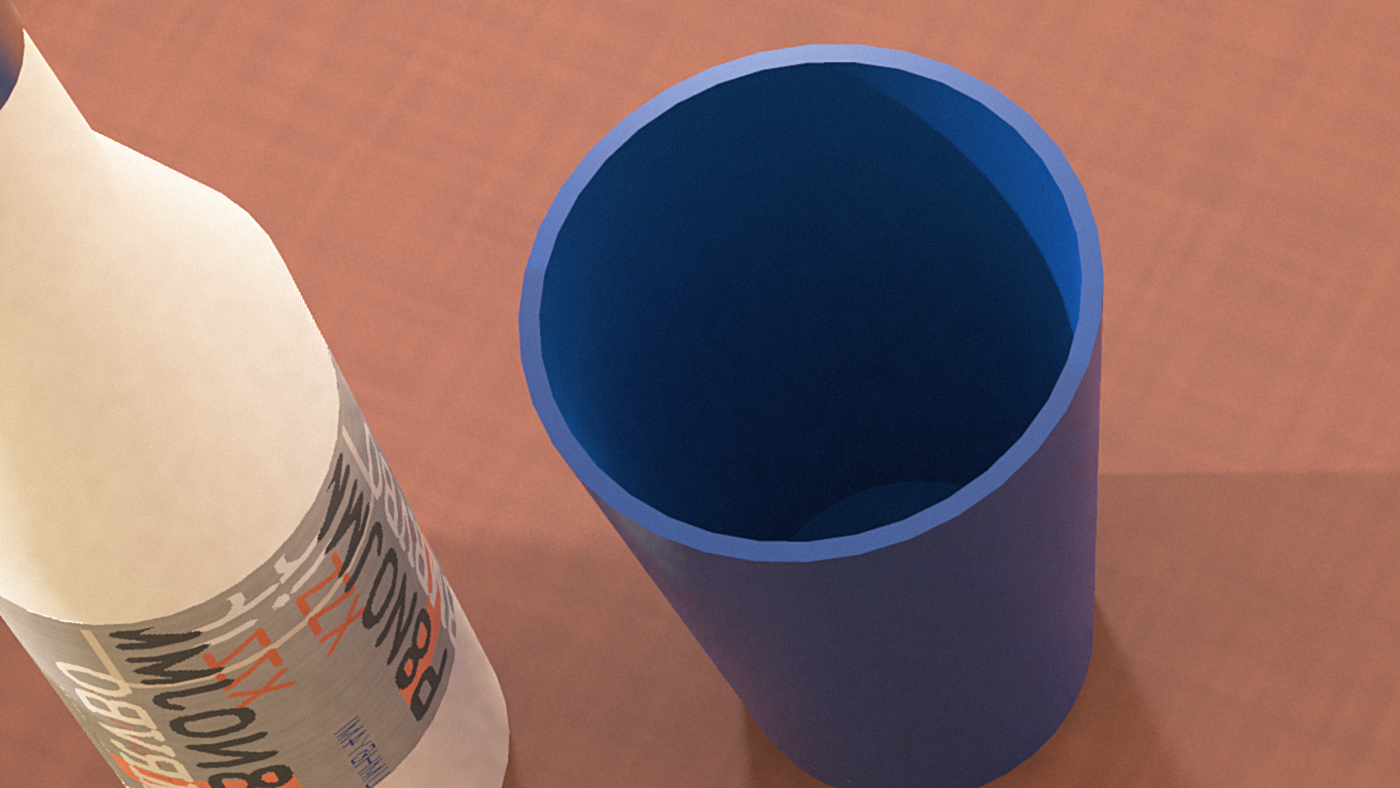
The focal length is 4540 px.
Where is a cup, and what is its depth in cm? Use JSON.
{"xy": [841, 387], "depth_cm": 72.0}
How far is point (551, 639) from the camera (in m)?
0.746
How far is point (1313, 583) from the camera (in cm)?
72.7
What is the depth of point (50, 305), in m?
0.582
